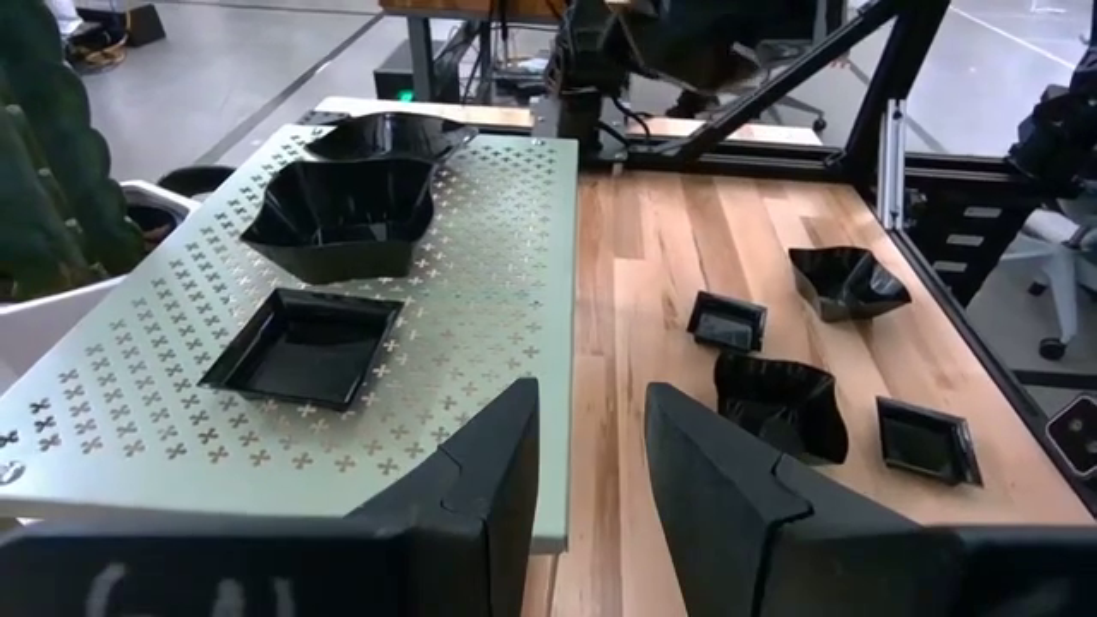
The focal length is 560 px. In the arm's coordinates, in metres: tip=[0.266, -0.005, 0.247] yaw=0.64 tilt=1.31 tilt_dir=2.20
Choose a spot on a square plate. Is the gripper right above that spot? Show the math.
Square plate: at (299, 353)
Where the gripper would land: below the picture
Offset right in the picture: about -0.119 m
Offset up in the picture: about 0.110 m
Picture right, in the arm's axes = (cos(yaw), sin(yaw)) = (cos(0.64), sin(0.64)) = (0.802, 0.597)
Picture up, in the arm's axes = (-sin(yaw), cos(yaw)) = (-0.597, 0.802)
Move = offset right * picture right + offset up * picture up = -0.119 * (0.802, 0.597) + 0.110 * (-0.597, 0.802) = (-0.161, 0.017) m
Goal = tip + move = (0.266, -0.005) + (-0.161, 0.017) = (0.105, 0.012) m
Length of the move = sqrt((-0.161)^2 + 0.017^2) = 0.162 m
Lined up (within 0.02 m)? 0.162 >= 0.02, so no
